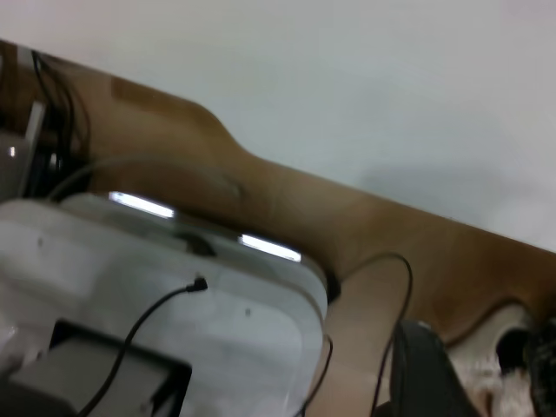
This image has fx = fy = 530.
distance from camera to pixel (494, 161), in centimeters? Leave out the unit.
38.6
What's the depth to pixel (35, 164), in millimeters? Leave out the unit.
1222
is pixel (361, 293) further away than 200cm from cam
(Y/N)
N
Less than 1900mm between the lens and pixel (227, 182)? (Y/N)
Y
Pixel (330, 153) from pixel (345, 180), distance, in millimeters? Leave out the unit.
24
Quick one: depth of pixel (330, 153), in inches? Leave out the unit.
15.9
